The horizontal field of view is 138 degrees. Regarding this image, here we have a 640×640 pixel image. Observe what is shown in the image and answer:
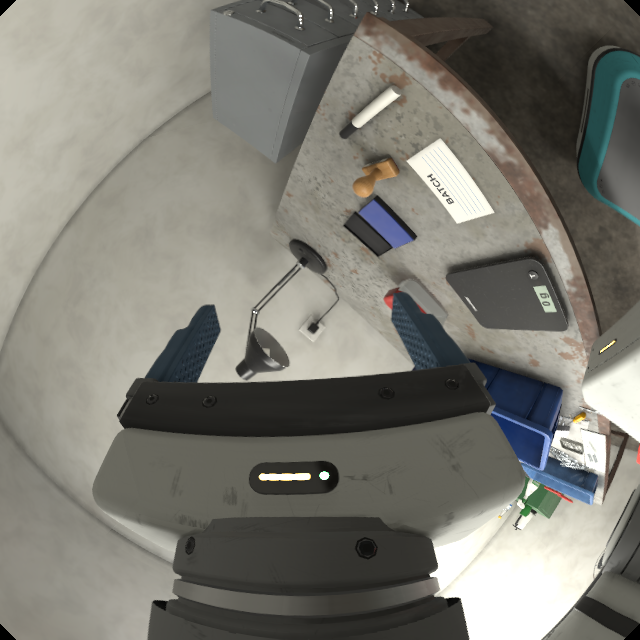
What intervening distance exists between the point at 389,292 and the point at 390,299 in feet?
0.06

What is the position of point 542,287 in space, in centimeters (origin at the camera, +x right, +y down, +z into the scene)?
(34.0, -5.0, 30.4)

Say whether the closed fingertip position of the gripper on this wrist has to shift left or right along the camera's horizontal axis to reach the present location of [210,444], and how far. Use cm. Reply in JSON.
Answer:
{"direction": "left", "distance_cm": 1.7}

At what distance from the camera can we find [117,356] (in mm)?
886

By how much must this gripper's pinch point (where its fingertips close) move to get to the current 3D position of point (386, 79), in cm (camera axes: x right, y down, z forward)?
(9.2, -29.2, 6.2)

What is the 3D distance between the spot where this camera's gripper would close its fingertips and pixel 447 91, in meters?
0.29

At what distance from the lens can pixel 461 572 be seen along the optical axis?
1573 millimetres

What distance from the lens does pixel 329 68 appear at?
0.38 meters

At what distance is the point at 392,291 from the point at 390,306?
5.4 cm

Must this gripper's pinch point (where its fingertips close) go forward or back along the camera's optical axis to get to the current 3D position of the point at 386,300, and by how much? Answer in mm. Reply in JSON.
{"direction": "forward", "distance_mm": 475}

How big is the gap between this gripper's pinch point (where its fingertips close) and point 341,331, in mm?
1005

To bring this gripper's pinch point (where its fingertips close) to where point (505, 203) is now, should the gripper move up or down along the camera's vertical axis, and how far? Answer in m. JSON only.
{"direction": "up", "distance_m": 0.150}

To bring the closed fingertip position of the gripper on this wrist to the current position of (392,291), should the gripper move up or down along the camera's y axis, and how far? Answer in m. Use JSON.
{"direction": "up", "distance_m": 0.062}

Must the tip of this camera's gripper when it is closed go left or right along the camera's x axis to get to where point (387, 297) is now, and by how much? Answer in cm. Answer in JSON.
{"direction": "right", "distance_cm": 17.1}

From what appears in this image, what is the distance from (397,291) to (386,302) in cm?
6.5

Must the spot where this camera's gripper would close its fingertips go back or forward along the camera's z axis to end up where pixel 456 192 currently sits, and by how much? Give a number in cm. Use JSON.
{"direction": "forward", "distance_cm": 15.3}

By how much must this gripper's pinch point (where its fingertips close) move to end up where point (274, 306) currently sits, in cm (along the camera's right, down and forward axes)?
(-17.7, -5.0, 91.6)

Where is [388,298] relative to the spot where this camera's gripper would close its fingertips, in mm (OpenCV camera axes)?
(174, -46, 457)

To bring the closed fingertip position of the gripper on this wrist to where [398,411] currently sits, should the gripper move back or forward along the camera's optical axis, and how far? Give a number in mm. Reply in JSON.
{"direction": "back", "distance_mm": 99}

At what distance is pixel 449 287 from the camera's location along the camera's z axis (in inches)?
20.74
